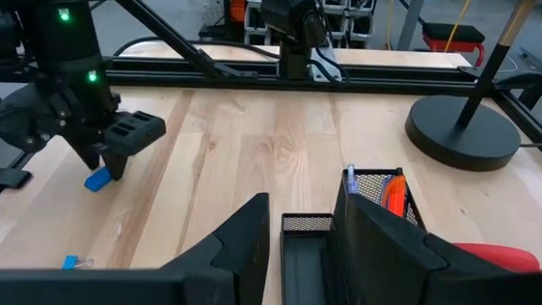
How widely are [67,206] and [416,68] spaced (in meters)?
0.600

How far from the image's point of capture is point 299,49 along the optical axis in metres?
0.516

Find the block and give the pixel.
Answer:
(98, 179)

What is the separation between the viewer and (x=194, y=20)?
2.852 metres

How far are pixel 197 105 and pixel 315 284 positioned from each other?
340 mm

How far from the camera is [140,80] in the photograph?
549 millimetres

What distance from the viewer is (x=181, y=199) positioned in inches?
14.63

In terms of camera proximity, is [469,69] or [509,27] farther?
[469,69]

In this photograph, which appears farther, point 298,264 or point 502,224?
point 502,224

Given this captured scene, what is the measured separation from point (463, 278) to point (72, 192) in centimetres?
42.2

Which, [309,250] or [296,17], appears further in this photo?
[296,17]

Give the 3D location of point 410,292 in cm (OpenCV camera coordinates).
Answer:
(2.9, 2.9, 6.4)

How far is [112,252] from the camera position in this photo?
319 millimetres

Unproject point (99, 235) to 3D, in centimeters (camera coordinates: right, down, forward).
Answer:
(-18.2, 8.9, 33.2)

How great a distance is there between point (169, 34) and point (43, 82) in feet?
0.769

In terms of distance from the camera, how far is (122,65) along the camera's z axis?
578mm

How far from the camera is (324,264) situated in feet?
1.013

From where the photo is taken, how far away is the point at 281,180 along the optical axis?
0.397 m

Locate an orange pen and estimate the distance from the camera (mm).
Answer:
(396, 191), 242 mm
